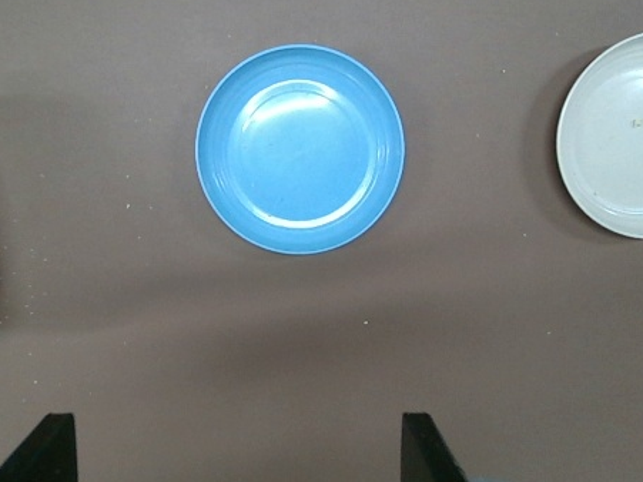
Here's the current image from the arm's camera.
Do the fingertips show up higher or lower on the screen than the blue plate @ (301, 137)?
Lower.
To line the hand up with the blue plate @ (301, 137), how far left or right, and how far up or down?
Right by 0.035 m, up by 0.105 m.
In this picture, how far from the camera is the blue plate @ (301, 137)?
0.542 m.
